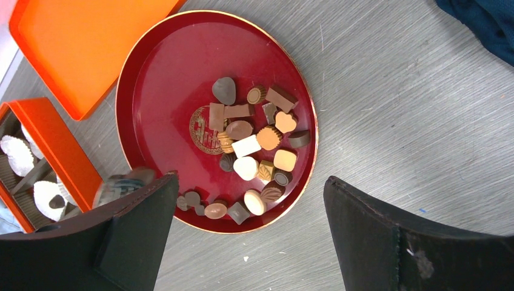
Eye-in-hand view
Distance from the jaw tips to the red dish at (204, 45) along the approach axis? -> Looks like 9.4 inches.
From where this photo was taken, how far away is the oval tan chocolate at (240, 128)? -> I'd estimate 13.2 inches.
Within 1 inch, is the end effector aimed at the red dish at (204, 45)? (Y/N) -> N.
Based on this wrist cam shot, is the oval tan chocolate at (240, 128) left of where the TCP is now? (Y/N) -> Y.
